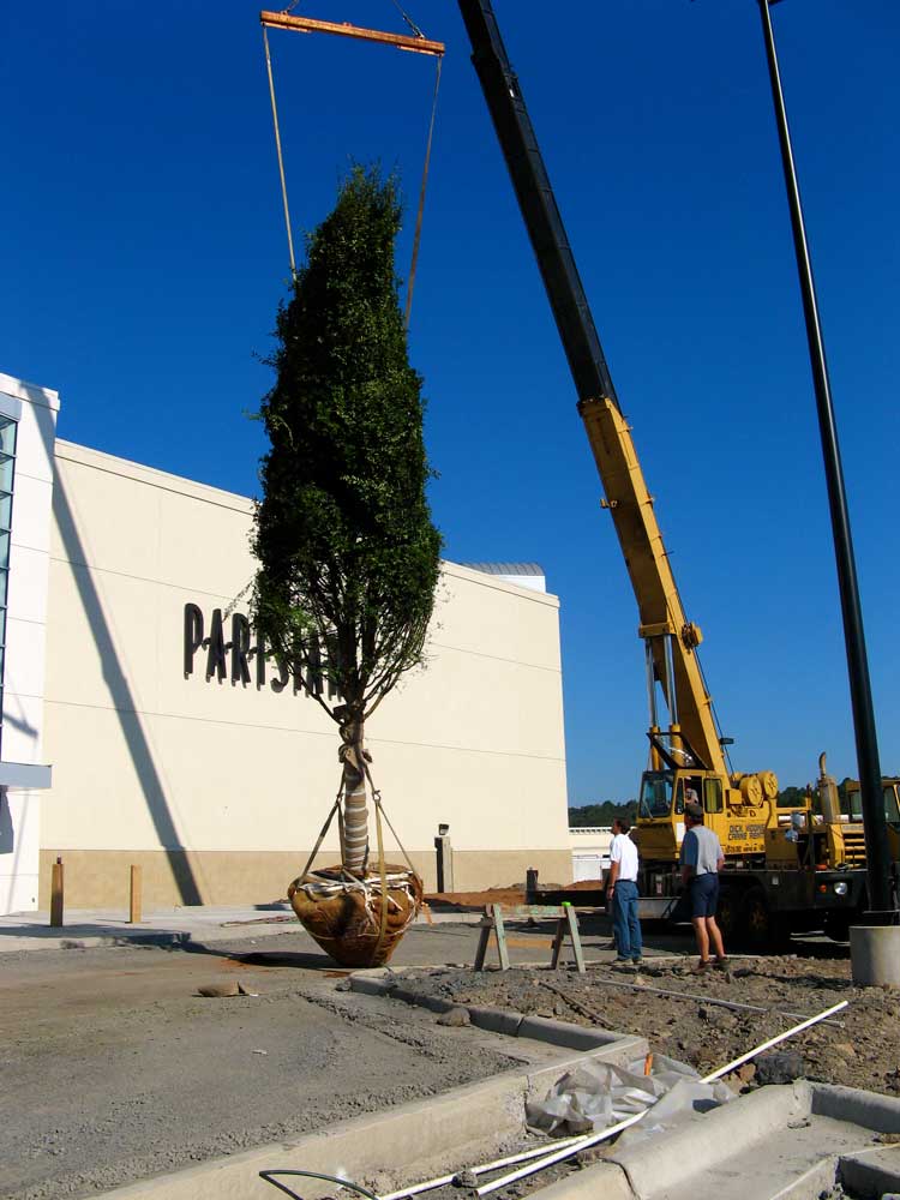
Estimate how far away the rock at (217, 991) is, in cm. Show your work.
Opposite edges: (198, 993), (241, 988)
Actual span ≈ 37.4 cm
Apparent span = √((241 − 198)² + (993 − 988)²) = 43 px
Focal length ≈ 1130 px
Depth = focal length × actual span / apparent span = 1130 × 37.4 / 43 = 982.8 cm
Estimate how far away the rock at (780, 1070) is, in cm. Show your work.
Opposite edges: (754, 1071), (806, 1067)
Actual span ≈ 29.0 cm
Apparent span = √((806 − 754)² + (1071 − 1067)²) = 52 px
Depth = focal length × actual span / apparent span = 1130 × 29.0 / 52 = 630.2 cm
